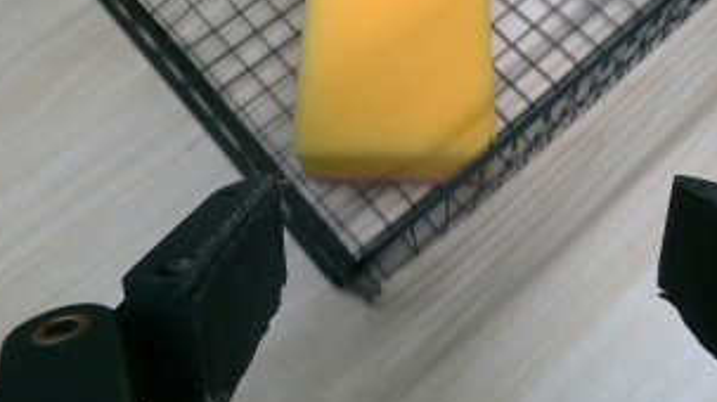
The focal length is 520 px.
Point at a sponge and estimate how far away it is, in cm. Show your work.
Pixel: (398, 34)
Opposite edges: (301, 40), (491, 40)
Apparent span = 491 − 301 = 190 px
Real span ≈ 6.8 cm
Distance = focal length × real span ÷ apparent span = 520 × 6.8 ÷ 190 = 18.6 cm
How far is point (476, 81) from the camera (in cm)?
17.9
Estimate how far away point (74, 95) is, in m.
0.216
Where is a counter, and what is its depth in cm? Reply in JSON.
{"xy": [57, 124], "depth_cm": 21.3}
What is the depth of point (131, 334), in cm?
6.4
